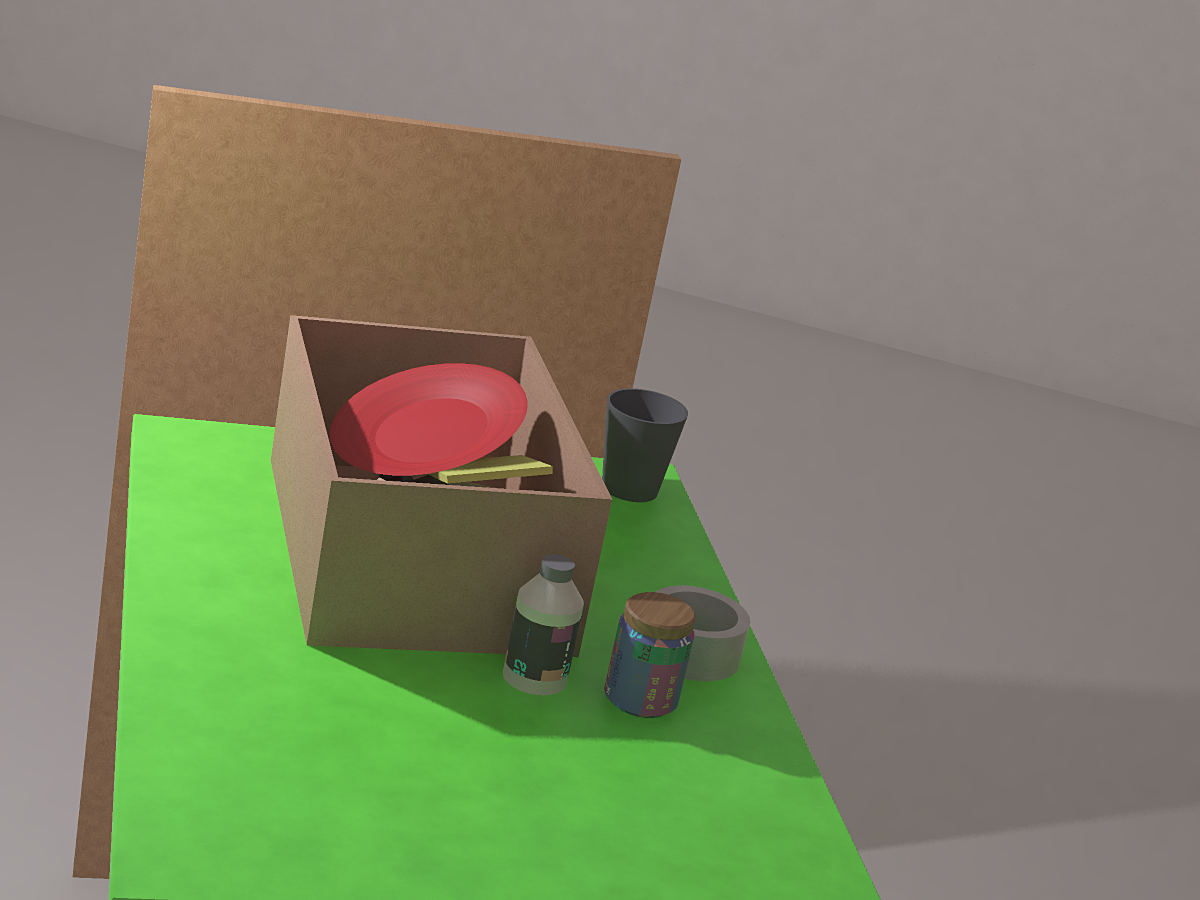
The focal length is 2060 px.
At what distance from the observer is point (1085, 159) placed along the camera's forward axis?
5.13 metres

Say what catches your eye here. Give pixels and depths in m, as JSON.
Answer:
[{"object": "plate", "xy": [428, 419], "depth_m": 2.081}, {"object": "jar", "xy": [650, 655], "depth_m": 1.847}]

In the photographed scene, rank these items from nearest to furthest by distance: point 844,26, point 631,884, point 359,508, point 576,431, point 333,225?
point 631,884, point 359,508, point 576,431, point 333,225, point 844,26

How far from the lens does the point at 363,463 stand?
2.01 meters

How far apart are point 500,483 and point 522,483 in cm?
8.6

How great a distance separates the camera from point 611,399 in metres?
2.29

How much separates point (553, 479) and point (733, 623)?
23.3cm

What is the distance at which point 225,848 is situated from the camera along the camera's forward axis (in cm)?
158.9

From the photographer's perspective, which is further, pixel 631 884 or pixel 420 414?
pixel 420 414

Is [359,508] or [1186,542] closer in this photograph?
[359,508]

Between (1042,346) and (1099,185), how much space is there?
1.467 feet

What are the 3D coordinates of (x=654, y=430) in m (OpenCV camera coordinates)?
(0.059, -0.021, 2.243)

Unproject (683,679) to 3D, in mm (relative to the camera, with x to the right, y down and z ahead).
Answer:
(77, 210, 1884)

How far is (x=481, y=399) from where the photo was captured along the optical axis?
2.09 m

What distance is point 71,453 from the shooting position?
398.8 cm

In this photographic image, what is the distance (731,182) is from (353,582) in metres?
3.64

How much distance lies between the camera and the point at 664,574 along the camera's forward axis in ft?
7.04

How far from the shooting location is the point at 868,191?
5290 mm
